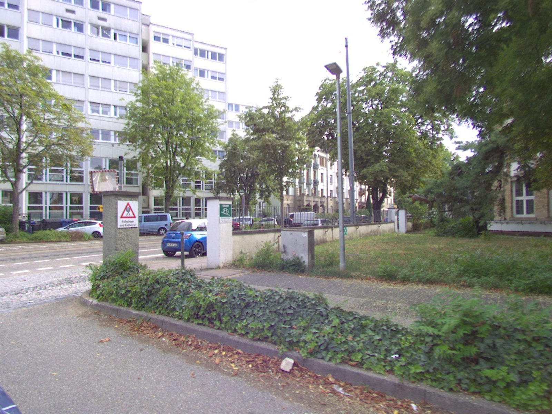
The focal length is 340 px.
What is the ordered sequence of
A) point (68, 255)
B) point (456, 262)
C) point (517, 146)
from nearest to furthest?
point (456, 262)
point (68, 255)
point (517, 146)

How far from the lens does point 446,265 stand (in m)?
7.97

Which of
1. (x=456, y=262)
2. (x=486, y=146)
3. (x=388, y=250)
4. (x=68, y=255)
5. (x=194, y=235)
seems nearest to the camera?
(x=456, y=262)

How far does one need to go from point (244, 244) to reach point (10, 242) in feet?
66.8

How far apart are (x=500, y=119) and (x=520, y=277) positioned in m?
5.77

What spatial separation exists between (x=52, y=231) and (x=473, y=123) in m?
25.0

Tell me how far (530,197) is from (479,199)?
777 centimetres

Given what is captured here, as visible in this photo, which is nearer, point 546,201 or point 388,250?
point 388,250

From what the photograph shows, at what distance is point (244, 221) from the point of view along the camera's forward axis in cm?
1026

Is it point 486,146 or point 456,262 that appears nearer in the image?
point 456,262

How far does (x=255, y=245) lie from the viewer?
10.5m

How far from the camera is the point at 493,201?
652 inches

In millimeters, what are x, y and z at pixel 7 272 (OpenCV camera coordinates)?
(-8127, 1927, 9920)

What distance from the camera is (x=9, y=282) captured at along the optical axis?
8.39 metres

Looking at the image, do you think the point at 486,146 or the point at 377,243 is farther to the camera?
the point at 486,146

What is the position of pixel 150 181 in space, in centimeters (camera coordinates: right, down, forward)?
(-1310, -254, 3527)

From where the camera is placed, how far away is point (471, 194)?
1811cm

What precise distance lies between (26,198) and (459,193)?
36.8 meters

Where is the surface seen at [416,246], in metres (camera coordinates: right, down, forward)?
(5.41, 1.48, 13.71)

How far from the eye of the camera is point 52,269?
10.6 metres

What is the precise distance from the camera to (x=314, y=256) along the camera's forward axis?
27.8 feet

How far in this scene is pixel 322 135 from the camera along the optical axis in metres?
31.1

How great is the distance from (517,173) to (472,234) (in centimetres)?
384
